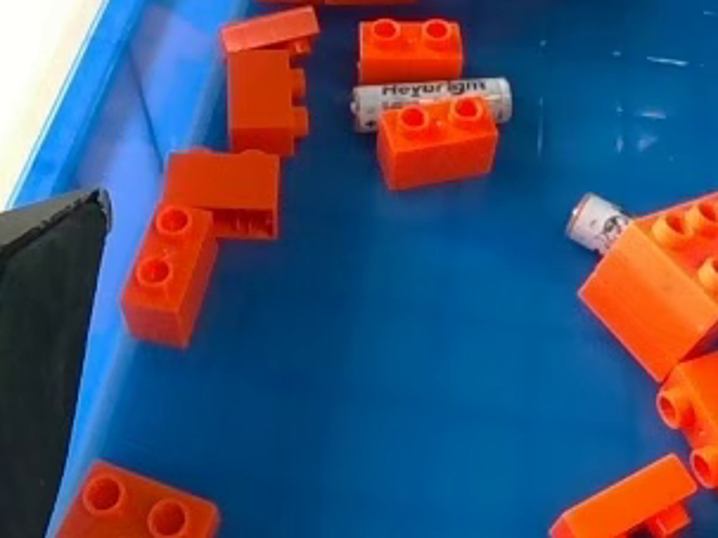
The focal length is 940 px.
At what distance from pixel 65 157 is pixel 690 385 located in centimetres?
14.4

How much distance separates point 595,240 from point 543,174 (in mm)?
29

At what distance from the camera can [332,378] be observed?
0.227 m

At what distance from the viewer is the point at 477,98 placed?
0.255 m

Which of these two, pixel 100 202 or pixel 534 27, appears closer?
pixel 100 202

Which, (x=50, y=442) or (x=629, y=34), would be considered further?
(x=629, y=34)

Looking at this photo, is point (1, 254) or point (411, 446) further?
point (411, 446)

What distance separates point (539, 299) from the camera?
0.240 m

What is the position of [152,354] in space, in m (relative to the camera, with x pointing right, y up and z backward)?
(-0.050, -0.020, -0.228)

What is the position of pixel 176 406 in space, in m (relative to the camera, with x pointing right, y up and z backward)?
(-0.042, -0.032, -0.221)

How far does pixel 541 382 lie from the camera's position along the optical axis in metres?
0.228

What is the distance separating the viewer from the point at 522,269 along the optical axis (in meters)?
0.246

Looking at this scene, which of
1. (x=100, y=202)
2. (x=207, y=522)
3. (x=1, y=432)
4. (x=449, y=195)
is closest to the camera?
(x=1, y=432)

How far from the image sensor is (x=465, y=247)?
0.814ft

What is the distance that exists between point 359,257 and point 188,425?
0.201 ft

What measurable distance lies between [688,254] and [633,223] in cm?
1.4

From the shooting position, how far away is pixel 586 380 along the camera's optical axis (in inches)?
9.02

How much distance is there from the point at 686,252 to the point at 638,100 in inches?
2.91

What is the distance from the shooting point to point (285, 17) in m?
0.273

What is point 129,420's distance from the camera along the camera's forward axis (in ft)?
0.715

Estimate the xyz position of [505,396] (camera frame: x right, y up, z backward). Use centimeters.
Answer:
(3.4, -3.0, -22.6)

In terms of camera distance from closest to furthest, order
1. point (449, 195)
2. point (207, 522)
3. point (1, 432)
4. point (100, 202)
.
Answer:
point (1, 432) < point (100, 202) < point (207, 522) < point (449, 195)
